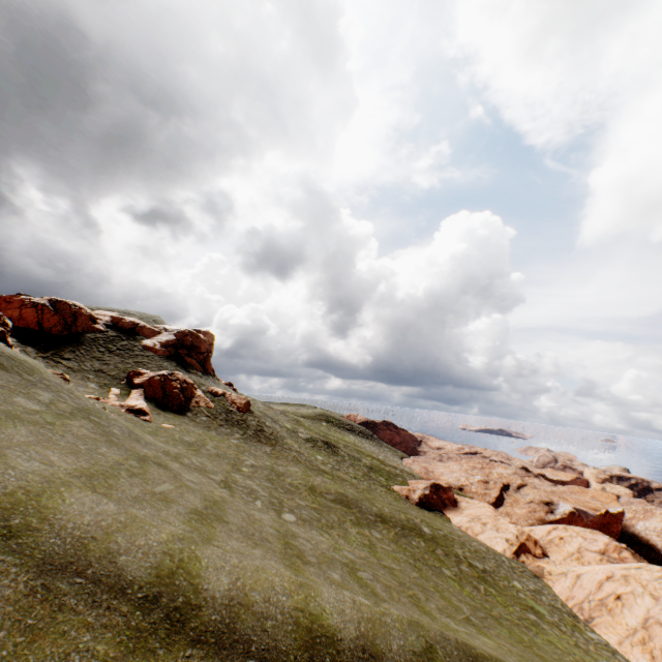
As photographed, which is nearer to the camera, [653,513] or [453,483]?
[453,483]

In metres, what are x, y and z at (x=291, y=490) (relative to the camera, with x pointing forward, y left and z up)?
(24.28, 2.92, -11.72)

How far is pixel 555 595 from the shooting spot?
1049 inches

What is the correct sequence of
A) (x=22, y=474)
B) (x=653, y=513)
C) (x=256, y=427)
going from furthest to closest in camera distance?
(x=653, y=513), (x=256, y=427), (x=22, y=474)

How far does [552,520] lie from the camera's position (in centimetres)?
4978

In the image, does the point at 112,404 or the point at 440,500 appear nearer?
the point at 112,404

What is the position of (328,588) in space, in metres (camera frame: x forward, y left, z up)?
(9.94, 0.08, -7.72)

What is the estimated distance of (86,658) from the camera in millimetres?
4613

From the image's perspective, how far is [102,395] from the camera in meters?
27.2

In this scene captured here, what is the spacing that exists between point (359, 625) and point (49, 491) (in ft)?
25.3

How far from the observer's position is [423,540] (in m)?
25.7

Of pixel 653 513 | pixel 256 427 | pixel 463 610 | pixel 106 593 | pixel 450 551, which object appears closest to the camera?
pixel 106 593

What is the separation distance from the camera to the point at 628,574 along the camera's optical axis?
24.5 meters

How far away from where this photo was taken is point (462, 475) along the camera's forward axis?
6675 centimetres

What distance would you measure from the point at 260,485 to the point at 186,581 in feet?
54.1

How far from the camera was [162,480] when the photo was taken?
1229cm

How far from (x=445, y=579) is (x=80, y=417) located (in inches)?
877

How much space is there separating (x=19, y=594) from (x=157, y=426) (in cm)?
2281

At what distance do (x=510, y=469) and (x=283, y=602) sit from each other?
8891 cm

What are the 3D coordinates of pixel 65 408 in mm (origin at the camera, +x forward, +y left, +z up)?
(13242, 10614, -3083)

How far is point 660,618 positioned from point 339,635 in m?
27.9

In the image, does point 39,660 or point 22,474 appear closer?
point 39,660

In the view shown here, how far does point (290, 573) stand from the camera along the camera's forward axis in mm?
9109
